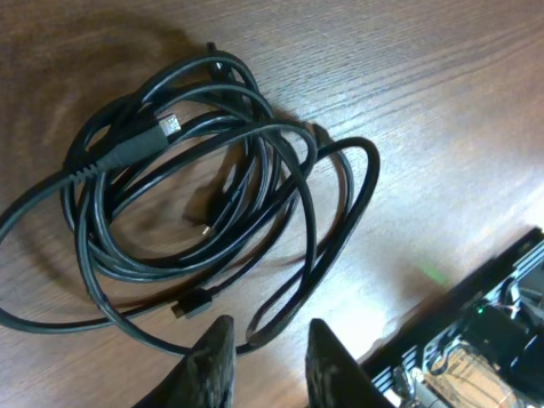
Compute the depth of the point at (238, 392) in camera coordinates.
Approximately 34 centimetres.
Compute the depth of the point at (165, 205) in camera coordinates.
Approximately 22 centimetres.
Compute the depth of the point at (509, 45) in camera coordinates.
Approximately 33 centimetres.
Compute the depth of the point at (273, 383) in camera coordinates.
Approximately 36 centimetres.
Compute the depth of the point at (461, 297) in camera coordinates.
Approximately 51 centimetres.
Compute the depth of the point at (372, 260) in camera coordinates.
Approximately 36 centimetres.
